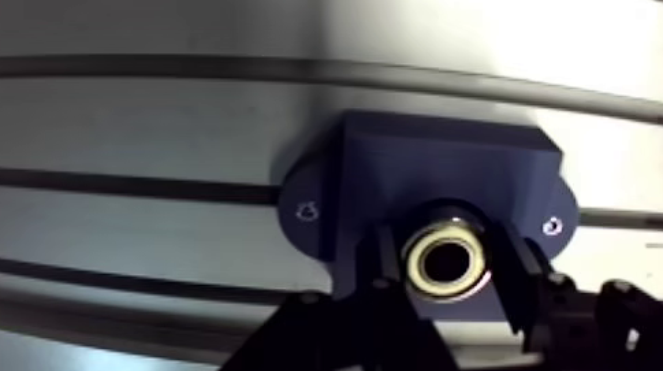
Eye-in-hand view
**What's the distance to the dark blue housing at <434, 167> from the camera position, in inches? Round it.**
7 in

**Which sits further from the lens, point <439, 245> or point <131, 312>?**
point <131, 312>

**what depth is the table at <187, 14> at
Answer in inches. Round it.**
7 in

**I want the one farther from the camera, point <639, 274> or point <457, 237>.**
point <639, 274>

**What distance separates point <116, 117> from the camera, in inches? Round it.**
7 in

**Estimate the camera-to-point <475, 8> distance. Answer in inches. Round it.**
7 in

